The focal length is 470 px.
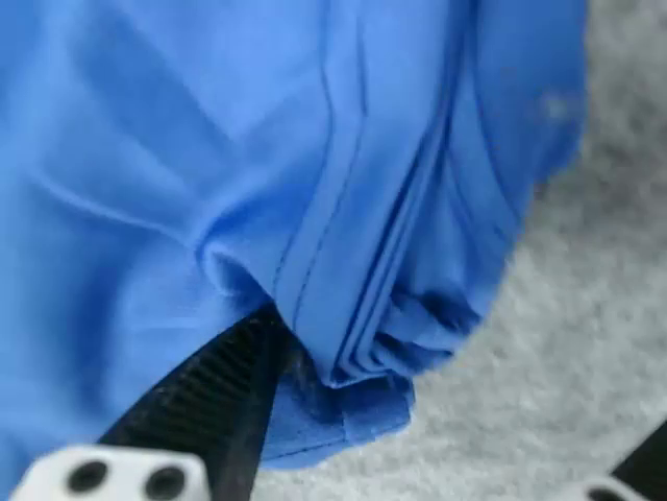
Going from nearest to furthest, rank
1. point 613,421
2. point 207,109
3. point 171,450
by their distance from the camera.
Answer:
1. point 171,450
2. point 207,109
3. point 613,421

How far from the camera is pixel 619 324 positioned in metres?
0.13

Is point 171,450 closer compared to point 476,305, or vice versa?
point 171,450

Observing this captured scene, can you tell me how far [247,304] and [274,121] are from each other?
0.05 meters

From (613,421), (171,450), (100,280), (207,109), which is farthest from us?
(613,421)

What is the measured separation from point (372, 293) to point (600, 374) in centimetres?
7.8

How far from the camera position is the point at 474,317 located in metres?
0.12

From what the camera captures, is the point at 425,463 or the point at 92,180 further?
the point at 425,463

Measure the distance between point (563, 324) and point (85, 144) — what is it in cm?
12.6

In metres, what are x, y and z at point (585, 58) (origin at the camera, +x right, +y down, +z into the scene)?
(0.048, -0.035, 0.089)

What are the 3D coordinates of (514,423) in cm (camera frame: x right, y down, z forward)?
(5.9, 5.6, 15.0)

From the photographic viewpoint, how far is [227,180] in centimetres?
10.6

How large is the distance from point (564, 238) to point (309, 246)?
0.199 ft

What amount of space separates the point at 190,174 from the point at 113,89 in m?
0.02

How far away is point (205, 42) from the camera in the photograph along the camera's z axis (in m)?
0.09

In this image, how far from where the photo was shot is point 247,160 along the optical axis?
104mm

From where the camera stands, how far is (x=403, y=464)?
16.3 centimetres

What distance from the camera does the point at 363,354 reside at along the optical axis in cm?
11.7

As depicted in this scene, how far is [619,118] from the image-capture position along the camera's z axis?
0.319ft

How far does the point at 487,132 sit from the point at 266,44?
4.6 cm

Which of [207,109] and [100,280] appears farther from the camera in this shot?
[100,280]

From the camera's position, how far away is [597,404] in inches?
5.68

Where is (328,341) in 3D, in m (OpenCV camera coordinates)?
(0.000, 0.024, 0.116)
